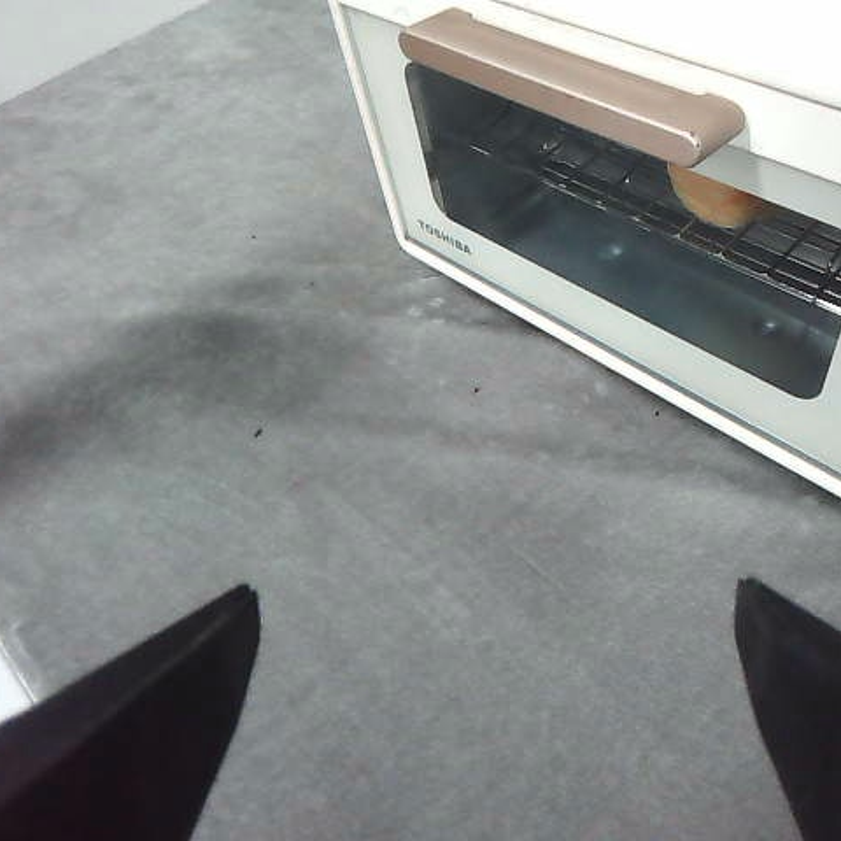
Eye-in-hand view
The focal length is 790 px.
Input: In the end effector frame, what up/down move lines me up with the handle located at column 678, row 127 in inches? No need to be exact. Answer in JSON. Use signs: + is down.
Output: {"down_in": -3}
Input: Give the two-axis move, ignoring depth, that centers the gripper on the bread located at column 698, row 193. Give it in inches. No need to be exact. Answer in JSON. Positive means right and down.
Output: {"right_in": 3, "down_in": -2}
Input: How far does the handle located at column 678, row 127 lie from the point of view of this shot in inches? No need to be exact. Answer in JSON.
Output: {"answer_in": 10}
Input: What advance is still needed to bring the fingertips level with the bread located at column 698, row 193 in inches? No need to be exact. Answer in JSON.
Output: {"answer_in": 9}
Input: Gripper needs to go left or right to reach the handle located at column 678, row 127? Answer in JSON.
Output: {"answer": "right"}
